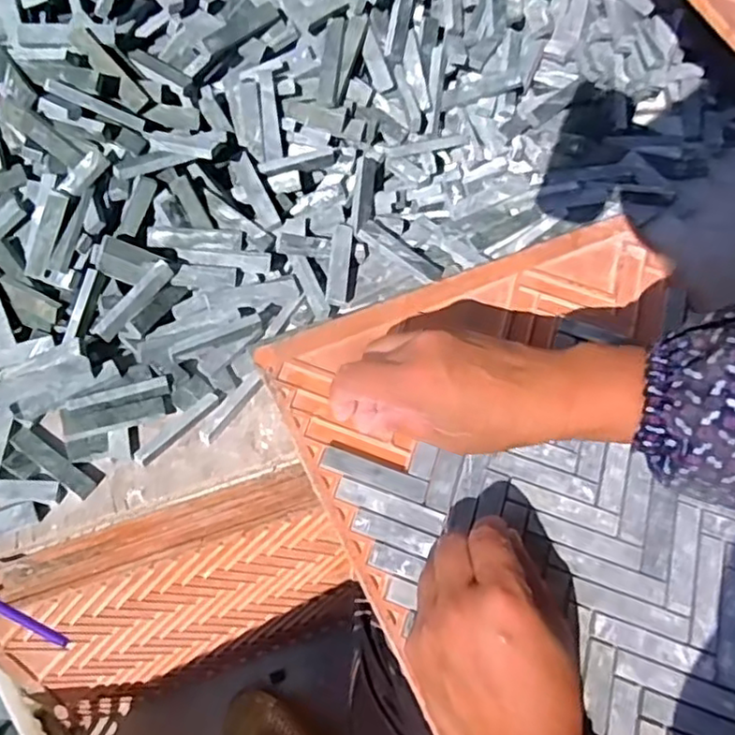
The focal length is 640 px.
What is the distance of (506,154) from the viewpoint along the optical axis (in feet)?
1.697

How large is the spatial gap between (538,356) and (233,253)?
209mm

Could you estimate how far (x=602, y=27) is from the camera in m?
0.557

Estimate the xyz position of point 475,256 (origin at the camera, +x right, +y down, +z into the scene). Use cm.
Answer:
(7.4, -7.9, 48.1)

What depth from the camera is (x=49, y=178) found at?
404 millimetres

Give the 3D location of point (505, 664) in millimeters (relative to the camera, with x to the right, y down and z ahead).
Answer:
(61, 135, 302)

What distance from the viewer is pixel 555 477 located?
40.5 cm

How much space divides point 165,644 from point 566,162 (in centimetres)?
58.0

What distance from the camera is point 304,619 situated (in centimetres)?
73.7

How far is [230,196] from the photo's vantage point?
17.88 inches

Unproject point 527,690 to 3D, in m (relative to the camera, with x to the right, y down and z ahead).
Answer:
(0.070, 0.145, 0.300)

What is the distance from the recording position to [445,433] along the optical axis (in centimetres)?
34.6

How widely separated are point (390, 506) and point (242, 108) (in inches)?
11.30

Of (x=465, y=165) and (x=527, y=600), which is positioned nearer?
(x=527, y=600)

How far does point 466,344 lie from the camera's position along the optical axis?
0.344 metres

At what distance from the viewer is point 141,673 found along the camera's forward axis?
0.653 meters

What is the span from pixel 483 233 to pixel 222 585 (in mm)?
394

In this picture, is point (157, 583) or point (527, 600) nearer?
point (527, 600)

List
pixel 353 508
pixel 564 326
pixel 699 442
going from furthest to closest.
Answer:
1. pixel 564 326
2. pixel 353 508
3. pixel 699 442

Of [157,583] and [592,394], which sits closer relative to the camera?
[592,394]

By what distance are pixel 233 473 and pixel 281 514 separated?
0.182 meters

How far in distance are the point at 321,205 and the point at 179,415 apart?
0.183 meters

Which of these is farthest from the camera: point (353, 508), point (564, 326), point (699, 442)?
point (564, 326)
